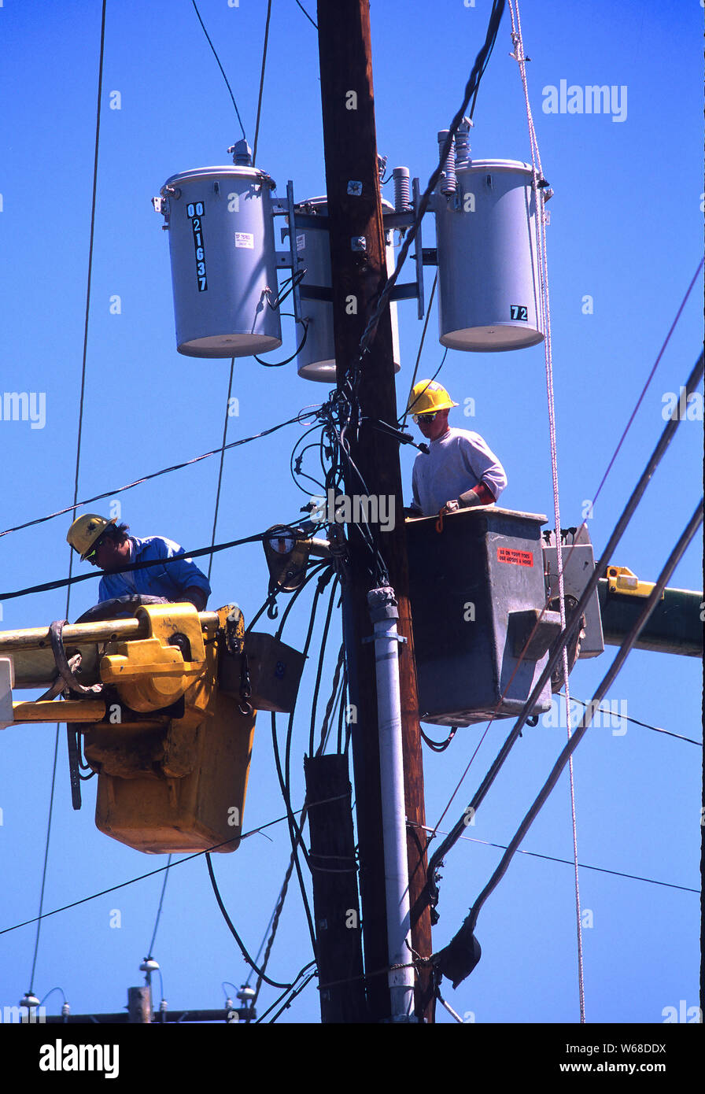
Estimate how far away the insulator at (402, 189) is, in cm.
1146.9
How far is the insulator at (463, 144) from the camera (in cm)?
1140.6
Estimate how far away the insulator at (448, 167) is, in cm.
1130.5
